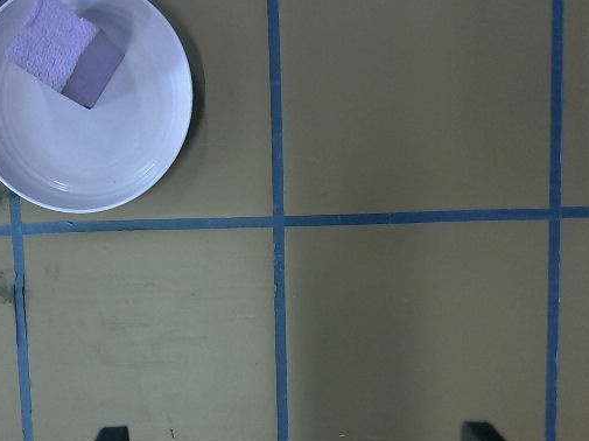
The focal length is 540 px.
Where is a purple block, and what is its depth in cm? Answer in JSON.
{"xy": [57, 46], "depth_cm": 41.4}
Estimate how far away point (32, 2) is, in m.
0.46
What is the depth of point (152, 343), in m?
0.49
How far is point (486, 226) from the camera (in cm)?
46.9
